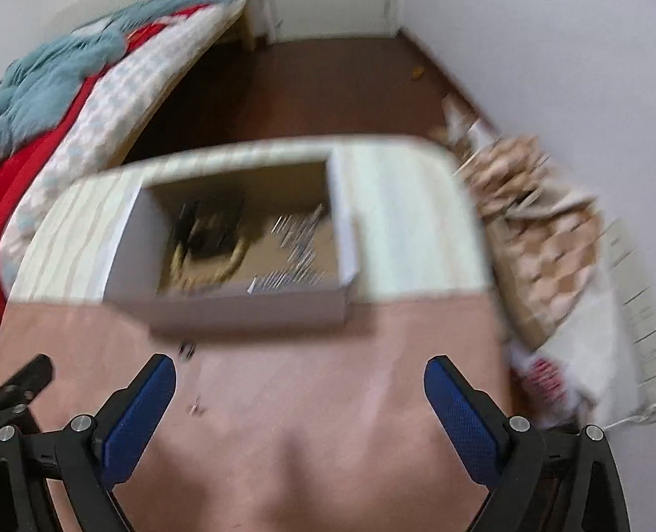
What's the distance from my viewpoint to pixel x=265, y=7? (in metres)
1.548 m
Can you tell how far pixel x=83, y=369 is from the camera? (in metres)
0.219 m
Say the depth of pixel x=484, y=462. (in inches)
2.4 in
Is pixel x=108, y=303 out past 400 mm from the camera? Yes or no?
no
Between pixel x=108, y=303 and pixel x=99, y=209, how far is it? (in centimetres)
23.3 cm
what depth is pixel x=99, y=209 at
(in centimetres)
33.1 cm
